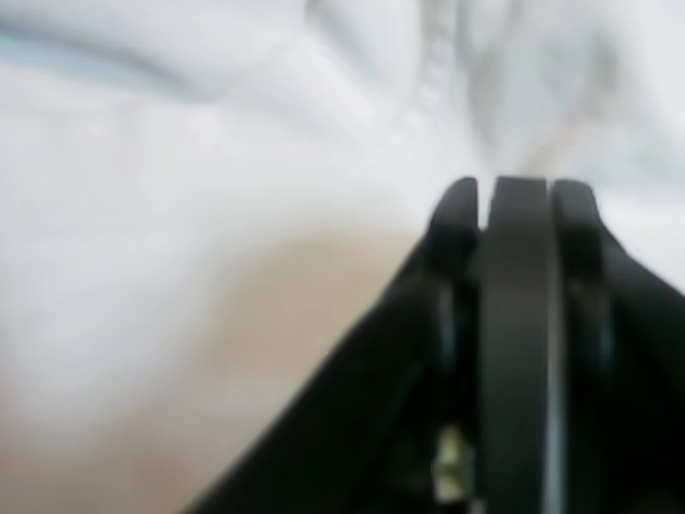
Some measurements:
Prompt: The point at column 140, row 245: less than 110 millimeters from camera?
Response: no

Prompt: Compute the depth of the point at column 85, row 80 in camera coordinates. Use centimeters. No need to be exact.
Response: I'd estimate 17 centimeters.

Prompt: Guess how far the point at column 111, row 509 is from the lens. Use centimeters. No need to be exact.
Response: Approximately 15 centimeters.

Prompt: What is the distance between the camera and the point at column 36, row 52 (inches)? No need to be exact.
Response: 7 inches.

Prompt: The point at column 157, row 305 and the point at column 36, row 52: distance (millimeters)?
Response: Close to 52 millimeters.

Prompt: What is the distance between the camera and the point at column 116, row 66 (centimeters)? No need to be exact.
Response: 17 centimeters or so.

